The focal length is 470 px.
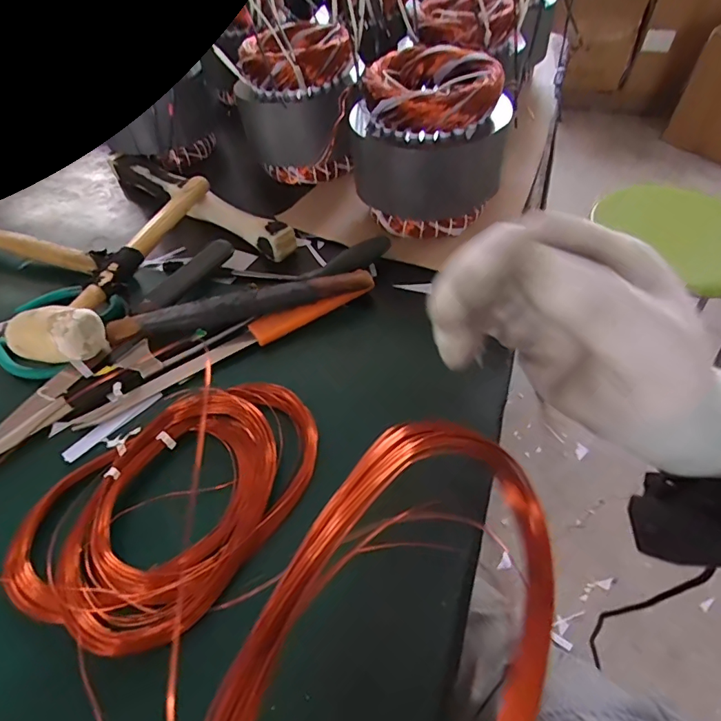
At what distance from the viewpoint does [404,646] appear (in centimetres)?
25.8

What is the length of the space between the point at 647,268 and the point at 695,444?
0.089 m

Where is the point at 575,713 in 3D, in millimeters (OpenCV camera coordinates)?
(170, 278, 373)

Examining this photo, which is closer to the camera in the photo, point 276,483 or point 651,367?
point 651,367

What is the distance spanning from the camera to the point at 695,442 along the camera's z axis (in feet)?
0.702

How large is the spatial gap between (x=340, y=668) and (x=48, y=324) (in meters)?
0.319

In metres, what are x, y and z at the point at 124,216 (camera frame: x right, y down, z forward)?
(-0.288, -0.175, 0.577)

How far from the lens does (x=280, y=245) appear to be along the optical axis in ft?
1.576

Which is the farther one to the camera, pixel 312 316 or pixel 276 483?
pixel 312 316

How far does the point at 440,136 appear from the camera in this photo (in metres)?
0.430

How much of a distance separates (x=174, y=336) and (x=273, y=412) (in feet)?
0.387

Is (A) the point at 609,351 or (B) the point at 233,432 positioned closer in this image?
(A) the point at 609,351

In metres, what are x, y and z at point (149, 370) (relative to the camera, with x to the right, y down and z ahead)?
(-0.174, 0.008, 0.390)

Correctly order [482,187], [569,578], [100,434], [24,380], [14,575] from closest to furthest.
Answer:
[14,575] → [100,434] → [24,380] → [482,187] → [569,578]

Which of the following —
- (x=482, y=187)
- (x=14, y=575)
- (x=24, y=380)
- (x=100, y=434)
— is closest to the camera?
(x=14, y=575)

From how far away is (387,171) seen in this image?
46.7 cm

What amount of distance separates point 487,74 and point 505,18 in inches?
6.56

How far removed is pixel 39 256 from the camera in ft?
1.623

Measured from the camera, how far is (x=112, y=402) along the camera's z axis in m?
0.377

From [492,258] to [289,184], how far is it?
0.500m

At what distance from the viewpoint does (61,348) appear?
0.364m

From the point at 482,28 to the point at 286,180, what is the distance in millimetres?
277

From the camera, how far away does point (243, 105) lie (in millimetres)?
564
